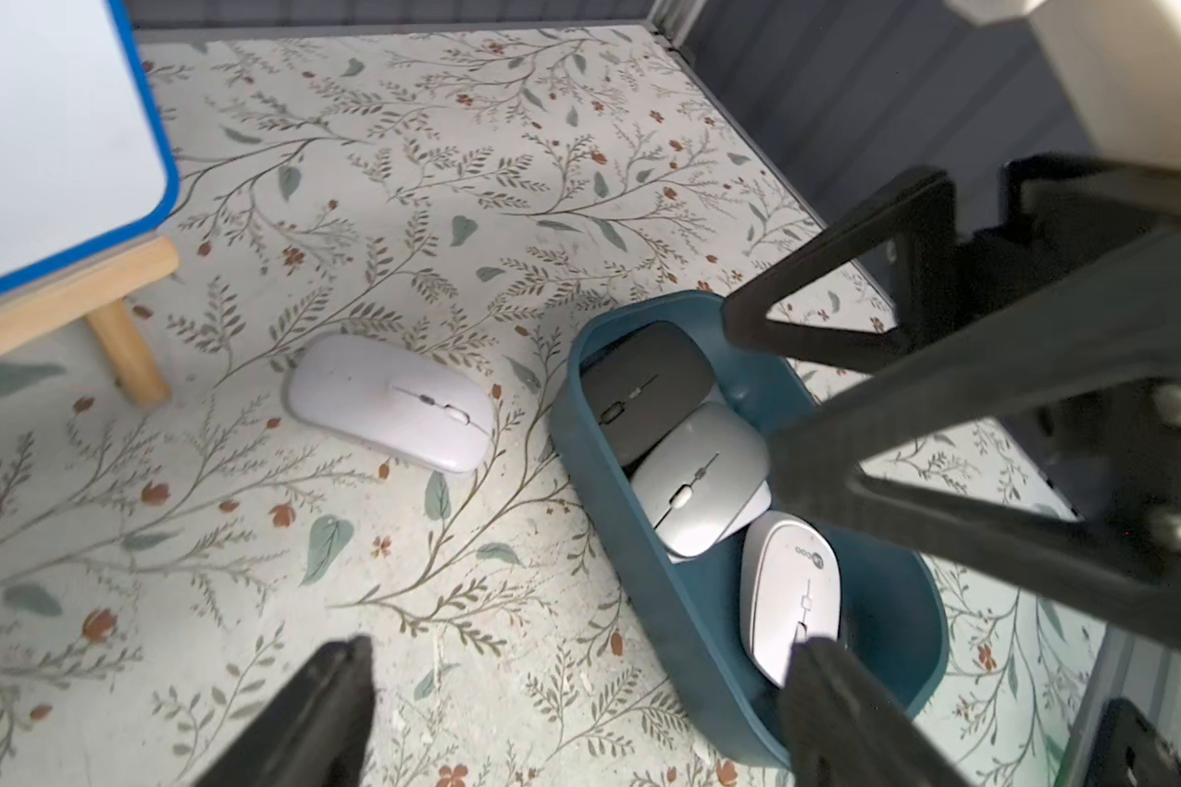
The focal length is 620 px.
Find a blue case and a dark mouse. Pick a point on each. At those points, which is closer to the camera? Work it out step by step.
Blue case: pixel (684, 597), depth ≈ 28.9 cm
Dark mouse: pixel (647, 385), depth ≈ 37.2 cm
Depths: 28.9 < 37.2
Answer: blue case
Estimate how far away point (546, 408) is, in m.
0.40
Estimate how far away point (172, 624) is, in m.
0.26
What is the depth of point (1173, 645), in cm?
10.3
